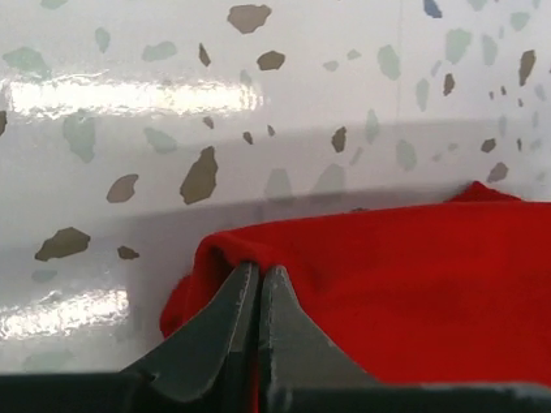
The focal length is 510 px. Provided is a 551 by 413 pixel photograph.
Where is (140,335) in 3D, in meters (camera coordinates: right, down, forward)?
(-0.055, 0.052, 0.209)

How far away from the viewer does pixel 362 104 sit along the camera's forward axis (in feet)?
0.82

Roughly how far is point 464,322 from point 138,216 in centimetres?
16.2

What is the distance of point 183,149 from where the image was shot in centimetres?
20.6

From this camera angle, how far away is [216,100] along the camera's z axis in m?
0.21

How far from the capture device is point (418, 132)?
27.3 centimetres

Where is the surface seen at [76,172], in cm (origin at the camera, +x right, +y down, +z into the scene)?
(-7.3, -1.2, 18.7)

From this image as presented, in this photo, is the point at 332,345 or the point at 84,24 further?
the point at 84,24

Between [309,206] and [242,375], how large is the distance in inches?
6.56

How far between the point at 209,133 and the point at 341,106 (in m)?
0.07

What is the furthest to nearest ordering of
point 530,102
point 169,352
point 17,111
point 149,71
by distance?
1. point 530,102
2. point 149,71
3. point 17,111
4. point 169,352

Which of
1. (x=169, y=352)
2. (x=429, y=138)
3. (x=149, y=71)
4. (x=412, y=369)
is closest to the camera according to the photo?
(x=169, y=352)

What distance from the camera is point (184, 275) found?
21.5 cm

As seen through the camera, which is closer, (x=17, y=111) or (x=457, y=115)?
(x=17, y=111)

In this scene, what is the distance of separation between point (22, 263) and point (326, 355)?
0.457ft

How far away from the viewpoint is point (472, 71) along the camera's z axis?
0.944 feet

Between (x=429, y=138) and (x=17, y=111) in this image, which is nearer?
(x=17, y=111)

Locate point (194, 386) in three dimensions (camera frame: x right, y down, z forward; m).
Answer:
(-0.011, 0.024, 0.068)

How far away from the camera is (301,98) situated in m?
0.23

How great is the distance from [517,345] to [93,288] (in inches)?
8.47

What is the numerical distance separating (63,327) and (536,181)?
30.0cm

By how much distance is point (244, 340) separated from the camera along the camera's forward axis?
3.57 inches

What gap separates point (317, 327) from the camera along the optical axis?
0.10 m
